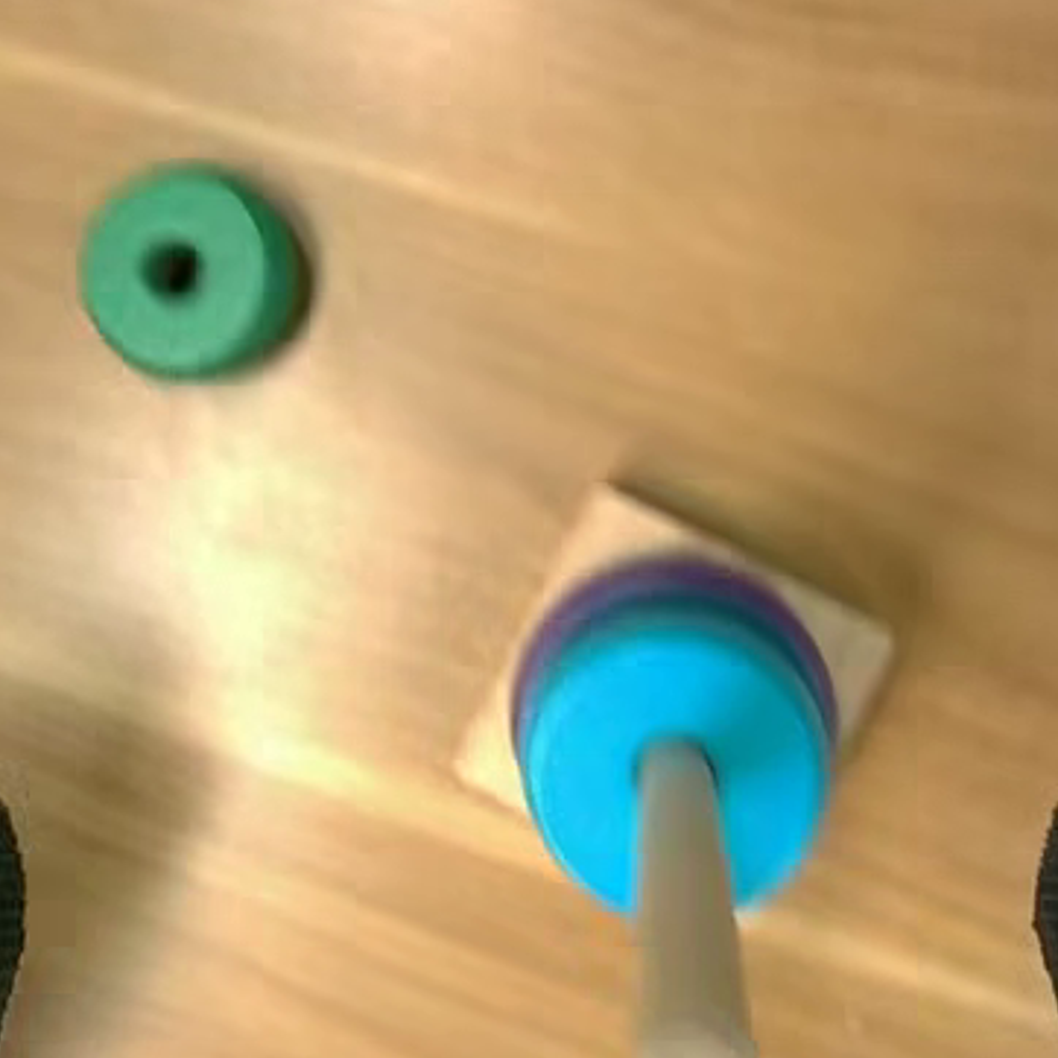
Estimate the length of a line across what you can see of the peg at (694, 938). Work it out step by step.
Real size ≈ 1.4 cm
Endpoints: (638, 938), (737, 938)
Size in the image = 737 − 638 = 99 px
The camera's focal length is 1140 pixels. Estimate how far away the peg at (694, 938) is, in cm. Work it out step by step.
Distance = focal length × real size ÷ size in the image = 1140 × 1.4 ÷ 99 = 16.1 cm
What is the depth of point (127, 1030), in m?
0.32
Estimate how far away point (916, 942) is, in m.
0.30
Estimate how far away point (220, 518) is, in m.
0.32
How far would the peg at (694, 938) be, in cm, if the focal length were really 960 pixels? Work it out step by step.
Distance = focal length × real size ÷ size in the image = 960 × 1.4 ÷ 99 = 13.6 cm
